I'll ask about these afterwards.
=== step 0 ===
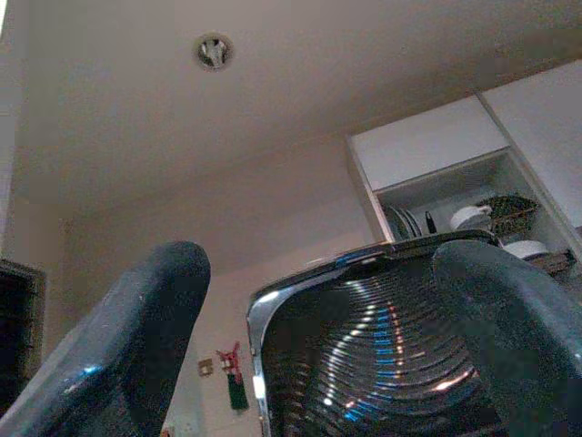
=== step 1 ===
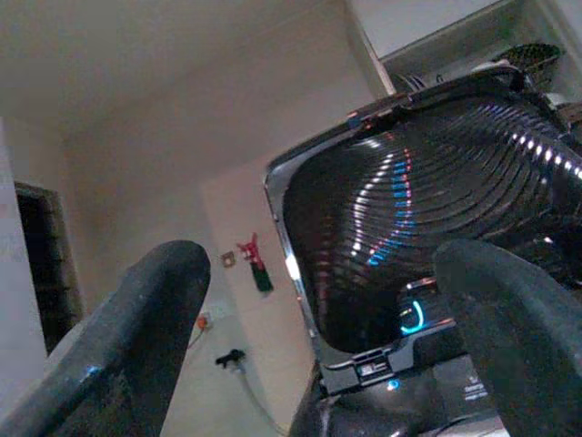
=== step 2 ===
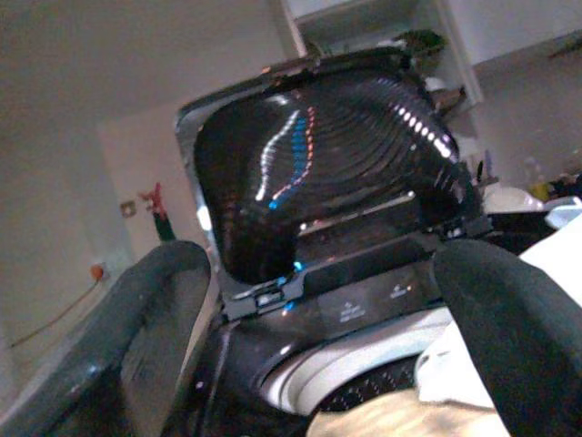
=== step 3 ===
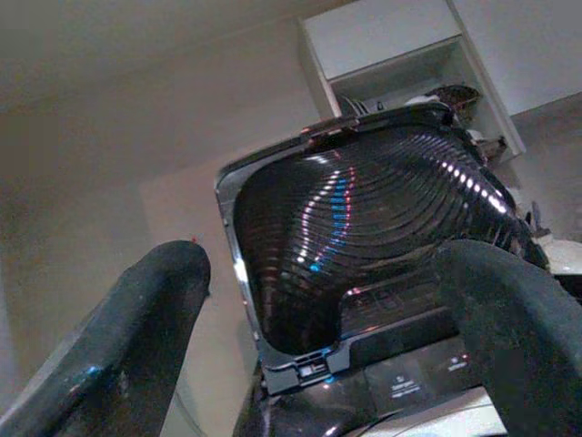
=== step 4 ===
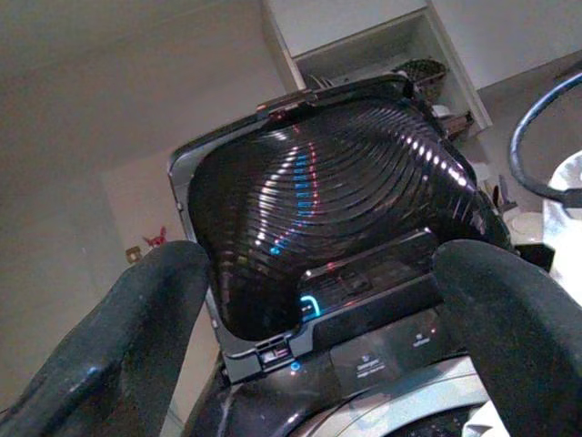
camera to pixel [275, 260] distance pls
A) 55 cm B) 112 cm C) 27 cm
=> A) 55 cm
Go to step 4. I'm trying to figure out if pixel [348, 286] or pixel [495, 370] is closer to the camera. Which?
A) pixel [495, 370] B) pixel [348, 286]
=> A) pixel [495, 370]
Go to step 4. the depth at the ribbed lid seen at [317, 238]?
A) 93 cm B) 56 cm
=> B) 56 cm
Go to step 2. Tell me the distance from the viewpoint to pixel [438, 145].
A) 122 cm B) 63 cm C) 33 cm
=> B) 63 cm
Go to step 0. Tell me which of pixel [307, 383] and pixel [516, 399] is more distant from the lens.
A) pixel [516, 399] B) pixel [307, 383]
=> B) pixel [307, 383]
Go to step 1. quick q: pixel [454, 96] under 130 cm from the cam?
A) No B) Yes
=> B) Yes
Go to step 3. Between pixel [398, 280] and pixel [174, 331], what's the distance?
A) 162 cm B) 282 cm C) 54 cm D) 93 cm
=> C) 54 cm
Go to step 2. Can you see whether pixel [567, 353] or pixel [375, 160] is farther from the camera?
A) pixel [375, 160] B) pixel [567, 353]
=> A) pixel [375, 160]
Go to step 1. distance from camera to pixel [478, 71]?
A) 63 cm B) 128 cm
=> A) 63 cm
